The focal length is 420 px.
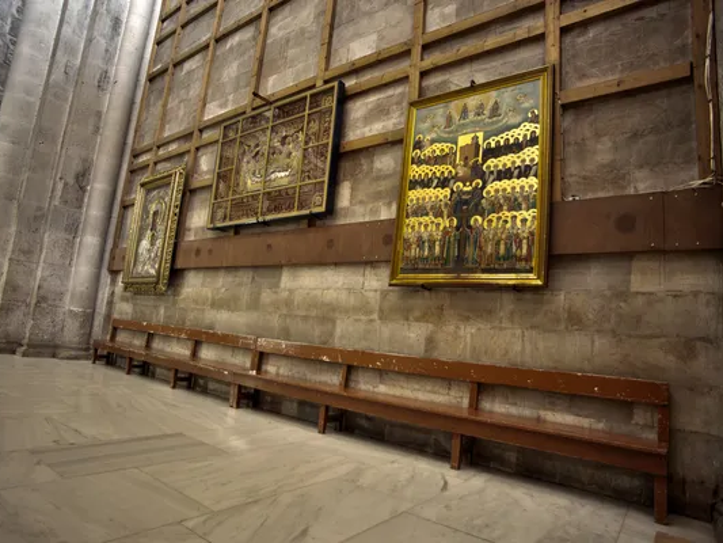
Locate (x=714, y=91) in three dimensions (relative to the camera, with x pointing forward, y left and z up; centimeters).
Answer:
(297, -244, 125)

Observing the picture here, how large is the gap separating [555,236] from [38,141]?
9708mm

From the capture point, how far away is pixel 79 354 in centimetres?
789

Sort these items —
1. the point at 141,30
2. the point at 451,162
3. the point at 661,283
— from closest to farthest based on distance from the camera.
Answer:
the point at 661,283 < the point at 451,162 < the point at 141,30

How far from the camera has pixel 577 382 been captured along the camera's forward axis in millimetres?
2989

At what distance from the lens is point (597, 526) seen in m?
2.30

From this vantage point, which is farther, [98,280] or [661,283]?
[98,280]

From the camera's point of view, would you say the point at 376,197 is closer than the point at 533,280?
No

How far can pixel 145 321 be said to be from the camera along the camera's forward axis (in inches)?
277

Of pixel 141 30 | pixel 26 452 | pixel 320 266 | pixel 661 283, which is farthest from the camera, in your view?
pixel 141 30

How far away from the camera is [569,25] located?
146 inches

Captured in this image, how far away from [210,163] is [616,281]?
599 centimetres

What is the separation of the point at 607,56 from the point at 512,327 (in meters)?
2.40

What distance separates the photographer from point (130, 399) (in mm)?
4399

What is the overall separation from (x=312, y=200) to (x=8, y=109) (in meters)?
7.64

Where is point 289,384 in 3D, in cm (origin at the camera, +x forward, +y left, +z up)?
(420, 73, -115)

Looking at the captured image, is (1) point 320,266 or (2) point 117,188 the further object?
(2) point 117,188

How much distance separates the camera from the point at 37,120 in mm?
8301

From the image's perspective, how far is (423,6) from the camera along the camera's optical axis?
4709 millimetres

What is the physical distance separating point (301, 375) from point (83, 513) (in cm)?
293

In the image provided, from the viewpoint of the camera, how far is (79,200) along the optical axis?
27.8ft

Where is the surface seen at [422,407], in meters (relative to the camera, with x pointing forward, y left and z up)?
(3.37, -0.49, -1.10)

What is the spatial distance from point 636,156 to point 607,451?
216 centimetres
